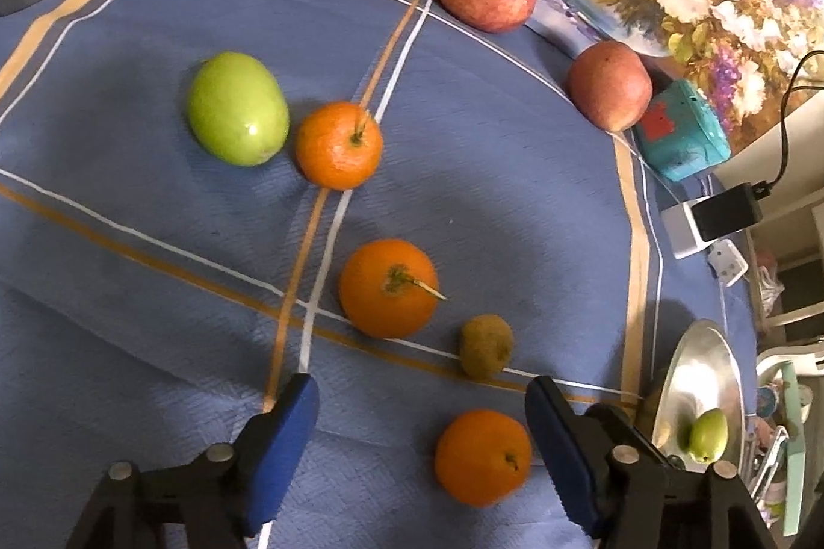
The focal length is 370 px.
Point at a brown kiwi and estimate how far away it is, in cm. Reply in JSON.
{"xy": [485, 345], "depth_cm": 14.7}
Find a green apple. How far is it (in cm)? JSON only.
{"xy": [238, 108], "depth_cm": 11.3}
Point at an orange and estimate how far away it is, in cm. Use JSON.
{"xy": [482, 457], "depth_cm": 12.3}
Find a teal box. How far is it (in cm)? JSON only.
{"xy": [682, 134], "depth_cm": 26.8}
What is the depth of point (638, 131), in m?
0.320
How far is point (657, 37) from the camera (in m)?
0.254
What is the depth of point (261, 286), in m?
0.129
